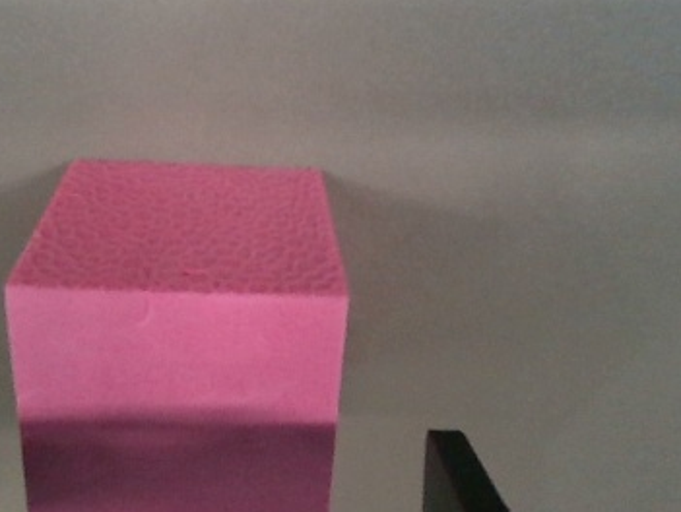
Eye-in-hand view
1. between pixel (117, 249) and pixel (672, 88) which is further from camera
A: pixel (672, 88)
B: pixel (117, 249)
A
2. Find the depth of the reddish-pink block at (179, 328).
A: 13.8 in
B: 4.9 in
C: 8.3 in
B
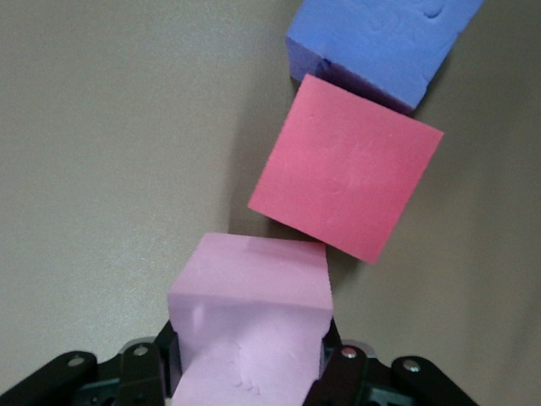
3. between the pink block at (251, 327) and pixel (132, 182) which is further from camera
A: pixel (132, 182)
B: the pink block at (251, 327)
A
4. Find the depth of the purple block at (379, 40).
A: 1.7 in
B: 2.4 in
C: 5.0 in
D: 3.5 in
C
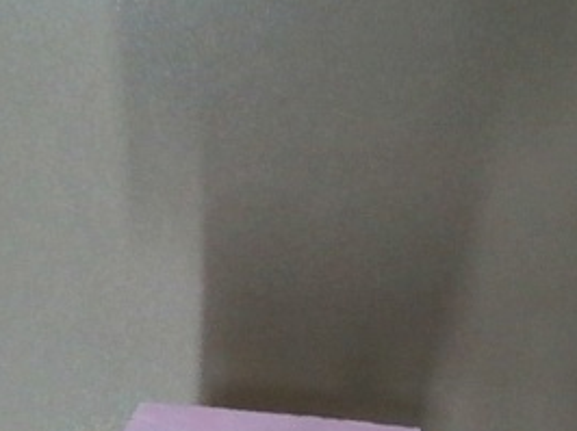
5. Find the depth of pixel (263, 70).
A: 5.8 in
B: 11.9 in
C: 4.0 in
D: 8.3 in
D
